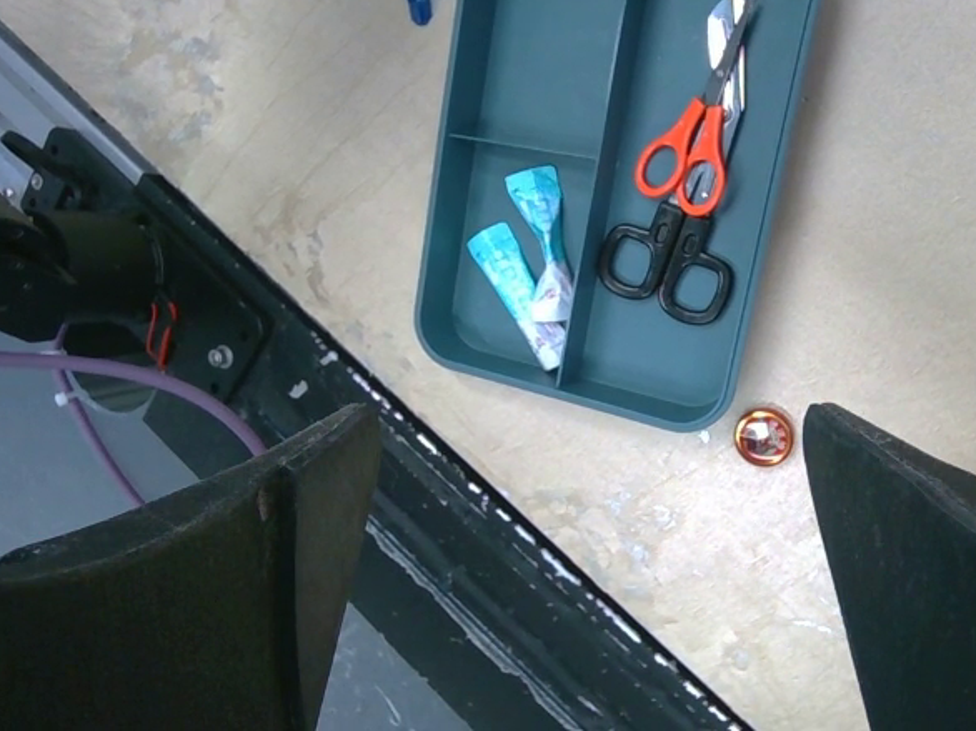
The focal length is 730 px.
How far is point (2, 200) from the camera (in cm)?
32.7
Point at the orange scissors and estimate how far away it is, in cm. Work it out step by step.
Location: (695, 144)
Opposite edges: (673, 193), (755, 6)
Apparent size = √((755 - 673)² + (193 - 6)²) = 204 px
Real size ≈ 8.5 cm
Depth = focal length · real size / apparent size = 730 · 8.5 / 204 = 30.4 cm
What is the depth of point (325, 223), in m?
0.40
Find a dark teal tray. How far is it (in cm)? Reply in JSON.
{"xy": [577, 72], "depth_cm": 33.4}
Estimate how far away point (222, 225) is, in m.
0.42
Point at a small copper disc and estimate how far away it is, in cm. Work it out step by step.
Location: (763, 435)
Opposite edges: (764, 408), (764, 465)
Apparent size = 465 - 408 = 57 px
Real size ≈ 2.6 cm
Depth = focal length · real size / apparent size = 730 · 2.6 / 57 = 33.3 cm
